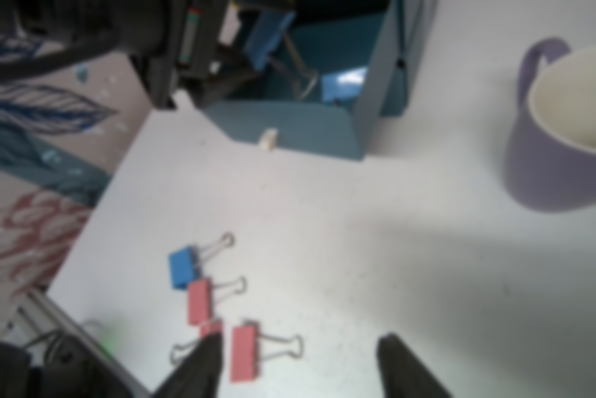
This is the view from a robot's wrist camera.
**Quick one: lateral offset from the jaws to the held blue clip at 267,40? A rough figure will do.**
Left 28 mm.

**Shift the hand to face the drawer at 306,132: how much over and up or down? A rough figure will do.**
Right 7 mm, up 46 mm.

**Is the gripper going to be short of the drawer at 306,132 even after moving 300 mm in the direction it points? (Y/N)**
N.

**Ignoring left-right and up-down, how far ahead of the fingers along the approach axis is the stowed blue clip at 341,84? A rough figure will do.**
218 mm.

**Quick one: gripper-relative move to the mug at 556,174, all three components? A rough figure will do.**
Right 177 mm, up 33 mm, forward 97 mm.

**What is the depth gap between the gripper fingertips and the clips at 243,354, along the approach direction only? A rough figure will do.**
108 mm.

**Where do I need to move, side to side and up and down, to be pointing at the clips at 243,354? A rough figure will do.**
Left 62 mm, down 167 mm.

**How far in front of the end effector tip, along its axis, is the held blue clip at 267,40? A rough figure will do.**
181 mm.

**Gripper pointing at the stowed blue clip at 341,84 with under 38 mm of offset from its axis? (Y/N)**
N.

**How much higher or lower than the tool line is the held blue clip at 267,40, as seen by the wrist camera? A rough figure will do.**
Up 115 mm.

